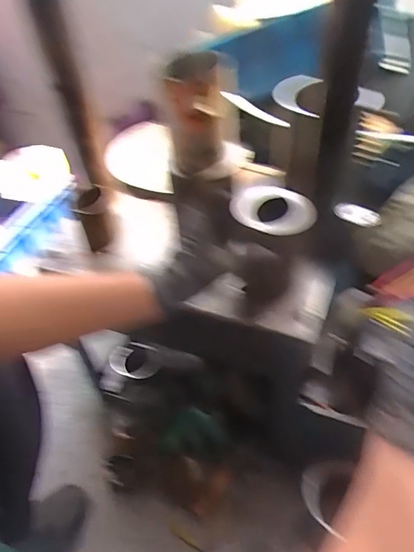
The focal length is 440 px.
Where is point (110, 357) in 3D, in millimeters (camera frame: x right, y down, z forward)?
(-221, 187, 1002)

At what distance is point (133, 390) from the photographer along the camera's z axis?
960mm

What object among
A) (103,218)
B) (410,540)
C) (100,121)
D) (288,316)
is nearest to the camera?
(410,540)

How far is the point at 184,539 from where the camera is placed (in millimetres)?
803

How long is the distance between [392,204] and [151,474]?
679mm

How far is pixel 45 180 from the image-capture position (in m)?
1.198

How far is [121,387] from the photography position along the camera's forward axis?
3.234 feet

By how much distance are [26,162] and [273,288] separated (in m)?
0.842

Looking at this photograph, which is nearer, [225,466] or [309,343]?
[309,343]

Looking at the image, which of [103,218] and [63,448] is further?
[63,448]

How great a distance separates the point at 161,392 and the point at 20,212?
78.2 cm

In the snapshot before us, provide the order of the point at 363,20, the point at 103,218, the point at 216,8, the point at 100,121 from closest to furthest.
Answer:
the point at 363,20 → the point at 103,218 → the point at 216,8 → the point at 100,121

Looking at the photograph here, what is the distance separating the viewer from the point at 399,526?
242 millimetres

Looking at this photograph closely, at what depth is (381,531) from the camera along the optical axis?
0.248m

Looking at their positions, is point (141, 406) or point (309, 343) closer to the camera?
point (309, 343)

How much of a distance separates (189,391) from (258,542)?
0.299 meters

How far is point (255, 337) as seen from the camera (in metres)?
0.621

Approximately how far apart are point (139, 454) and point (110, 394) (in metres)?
0.165

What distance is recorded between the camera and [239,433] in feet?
2.751

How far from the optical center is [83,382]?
3.301 ft

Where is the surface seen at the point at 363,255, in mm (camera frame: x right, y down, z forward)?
(287, -38, 801)

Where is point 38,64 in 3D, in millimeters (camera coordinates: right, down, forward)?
(-318, -398, 821)

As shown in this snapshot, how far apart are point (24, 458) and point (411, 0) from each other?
95.1 centimetres
